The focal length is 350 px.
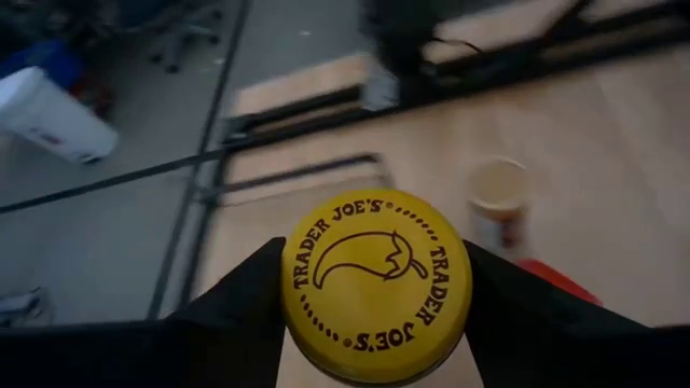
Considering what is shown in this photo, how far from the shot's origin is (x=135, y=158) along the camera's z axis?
2.368 metres

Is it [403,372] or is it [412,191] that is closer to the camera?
[403,372]

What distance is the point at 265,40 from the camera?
100.91 inches

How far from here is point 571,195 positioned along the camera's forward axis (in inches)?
15.72

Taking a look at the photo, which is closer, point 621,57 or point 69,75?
point 621,57

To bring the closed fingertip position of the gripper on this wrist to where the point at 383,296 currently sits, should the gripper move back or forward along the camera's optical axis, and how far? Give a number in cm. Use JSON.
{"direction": "back", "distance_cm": 3.1}

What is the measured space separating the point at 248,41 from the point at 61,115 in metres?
1.347

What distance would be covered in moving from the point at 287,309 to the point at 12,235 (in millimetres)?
3341

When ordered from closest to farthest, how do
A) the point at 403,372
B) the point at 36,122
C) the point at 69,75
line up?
the point at 403,372 → the point at 36,122 → the point at 69,75

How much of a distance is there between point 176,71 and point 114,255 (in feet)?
5.364

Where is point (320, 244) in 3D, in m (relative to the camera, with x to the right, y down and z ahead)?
(-0.007, 0.011, 0.086)

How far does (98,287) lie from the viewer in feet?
5.983

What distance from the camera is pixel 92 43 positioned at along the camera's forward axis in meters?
3.687

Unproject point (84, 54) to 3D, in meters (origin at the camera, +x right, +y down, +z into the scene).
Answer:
(-2.850, -1.554, 3.742)

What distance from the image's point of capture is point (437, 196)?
46.3 cm

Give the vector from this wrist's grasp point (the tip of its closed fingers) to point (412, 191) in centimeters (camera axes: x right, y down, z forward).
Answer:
(7.9, -2.8, 37.3)

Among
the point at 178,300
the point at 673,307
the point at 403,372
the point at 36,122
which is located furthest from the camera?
the point at 36,122

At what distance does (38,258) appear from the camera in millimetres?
2177

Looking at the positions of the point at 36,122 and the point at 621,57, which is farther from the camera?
the point at 36,122

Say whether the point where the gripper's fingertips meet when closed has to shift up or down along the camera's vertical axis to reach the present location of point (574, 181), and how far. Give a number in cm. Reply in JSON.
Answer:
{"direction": "up", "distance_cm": 3.8}

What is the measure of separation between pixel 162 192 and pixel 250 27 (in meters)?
1.527

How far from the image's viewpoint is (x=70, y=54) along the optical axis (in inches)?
102.95

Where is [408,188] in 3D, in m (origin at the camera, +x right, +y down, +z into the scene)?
(0.084, -0.013, 0.487)

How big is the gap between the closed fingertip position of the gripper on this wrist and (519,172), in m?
0.259

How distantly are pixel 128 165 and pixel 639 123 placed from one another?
8.755 feet

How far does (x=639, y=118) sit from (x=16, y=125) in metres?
2.976

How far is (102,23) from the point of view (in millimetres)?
3505
